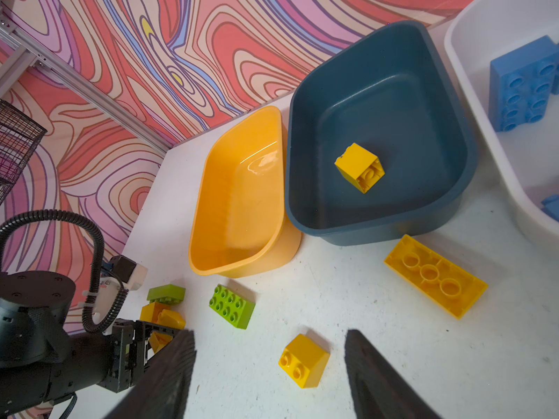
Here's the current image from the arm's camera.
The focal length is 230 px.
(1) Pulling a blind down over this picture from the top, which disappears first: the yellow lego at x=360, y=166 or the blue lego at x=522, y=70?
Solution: the blue lego
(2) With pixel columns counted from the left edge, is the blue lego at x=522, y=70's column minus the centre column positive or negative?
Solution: positive
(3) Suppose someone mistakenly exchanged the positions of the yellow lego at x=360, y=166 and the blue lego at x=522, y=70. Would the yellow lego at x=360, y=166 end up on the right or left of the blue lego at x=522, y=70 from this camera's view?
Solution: right
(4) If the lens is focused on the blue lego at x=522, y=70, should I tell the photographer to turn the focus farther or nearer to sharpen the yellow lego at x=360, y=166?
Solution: farther
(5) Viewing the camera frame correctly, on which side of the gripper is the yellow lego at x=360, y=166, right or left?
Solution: right
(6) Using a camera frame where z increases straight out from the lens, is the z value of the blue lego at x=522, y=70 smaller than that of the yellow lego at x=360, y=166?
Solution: yes
